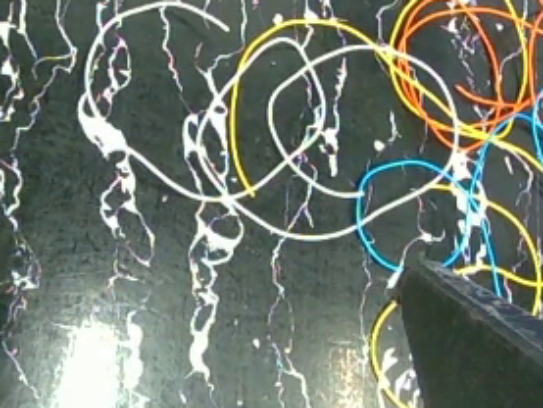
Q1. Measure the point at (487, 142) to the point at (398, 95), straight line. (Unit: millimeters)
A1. 63 millimeters

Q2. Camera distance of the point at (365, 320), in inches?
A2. 16.4 inches

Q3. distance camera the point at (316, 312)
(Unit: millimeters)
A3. 405 millimeters

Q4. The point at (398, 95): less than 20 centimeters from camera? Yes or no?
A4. No

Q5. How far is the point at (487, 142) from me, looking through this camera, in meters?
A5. 0.469 meters

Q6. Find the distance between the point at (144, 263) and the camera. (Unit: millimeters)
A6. 369 millimeters

